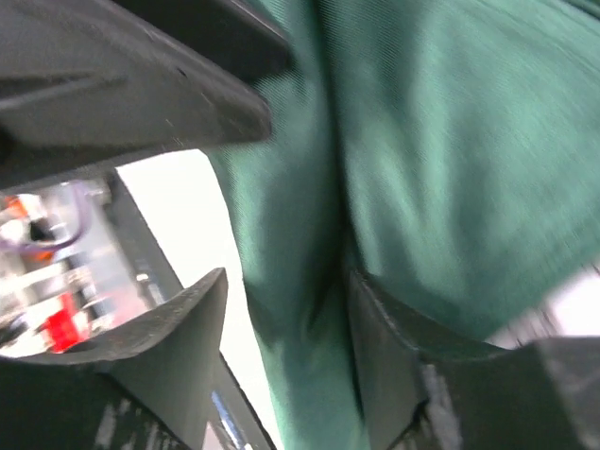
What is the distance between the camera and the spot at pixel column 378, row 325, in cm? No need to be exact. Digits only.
9

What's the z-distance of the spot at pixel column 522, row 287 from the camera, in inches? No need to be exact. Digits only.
4

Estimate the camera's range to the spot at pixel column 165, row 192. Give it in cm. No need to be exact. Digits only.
27

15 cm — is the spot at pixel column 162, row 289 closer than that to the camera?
no

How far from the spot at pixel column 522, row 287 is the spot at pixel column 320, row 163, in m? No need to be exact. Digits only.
0.07

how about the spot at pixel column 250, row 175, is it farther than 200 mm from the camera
no

